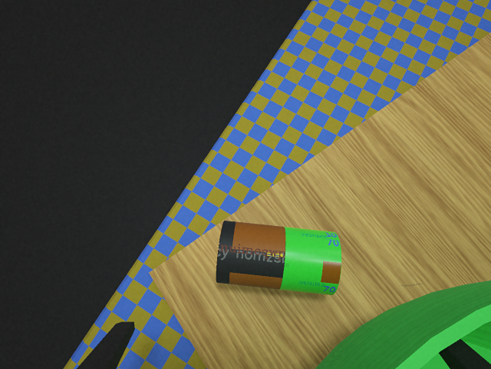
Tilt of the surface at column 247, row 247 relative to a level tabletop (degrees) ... 6
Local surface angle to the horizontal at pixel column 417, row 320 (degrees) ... 88
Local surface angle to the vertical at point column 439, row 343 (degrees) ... 90
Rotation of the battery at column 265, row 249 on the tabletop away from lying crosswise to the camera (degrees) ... 6
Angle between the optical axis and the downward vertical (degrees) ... 16
